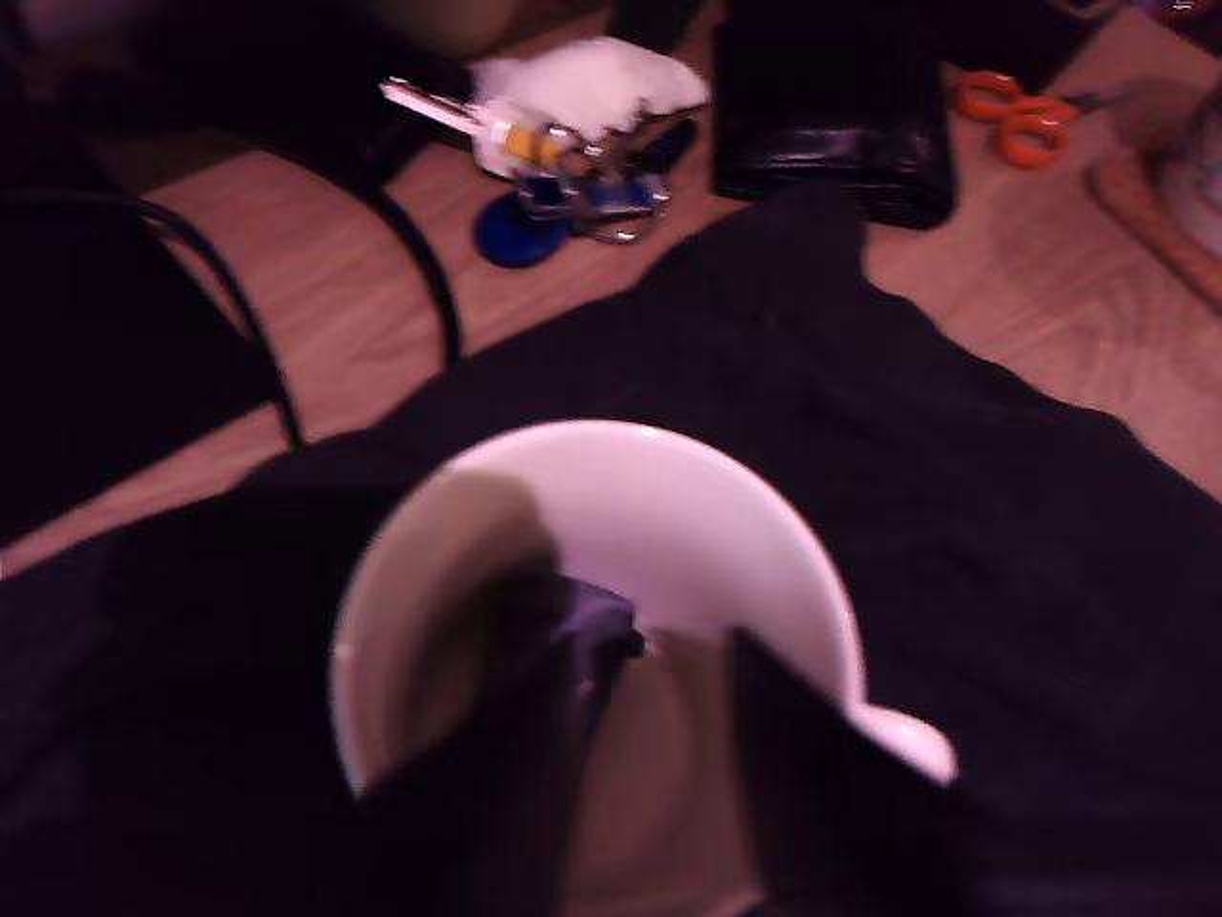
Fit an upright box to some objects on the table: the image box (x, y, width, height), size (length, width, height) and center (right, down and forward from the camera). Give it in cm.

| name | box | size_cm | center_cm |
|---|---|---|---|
| bunch of keys | [382, 78, 315, 188] | [10.3, 6.1, 2.1] | [-1.8, -9.2, 28.3] |

